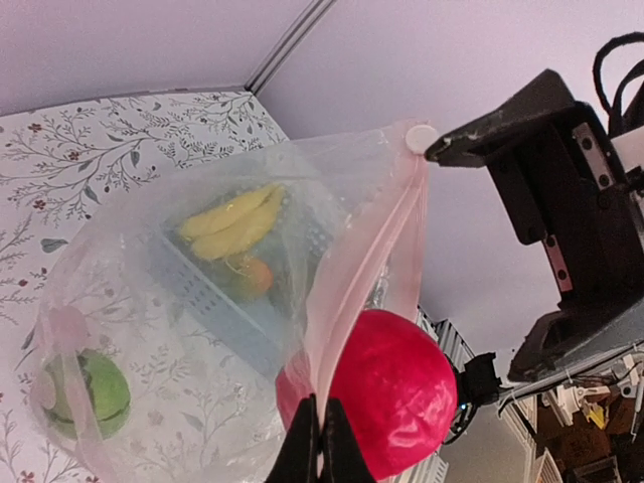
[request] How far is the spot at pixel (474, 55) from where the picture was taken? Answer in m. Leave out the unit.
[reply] 0.545
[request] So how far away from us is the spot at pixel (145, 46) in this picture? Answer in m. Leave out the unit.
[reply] 0.430
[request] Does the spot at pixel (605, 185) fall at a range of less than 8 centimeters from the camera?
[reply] No.
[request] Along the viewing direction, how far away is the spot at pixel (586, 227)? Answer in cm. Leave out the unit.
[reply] 13.8
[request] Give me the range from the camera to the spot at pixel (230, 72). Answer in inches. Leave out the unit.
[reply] 26.4
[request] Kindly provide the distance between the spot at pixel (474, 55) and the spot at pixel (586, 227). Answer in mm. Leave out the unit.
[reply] 554
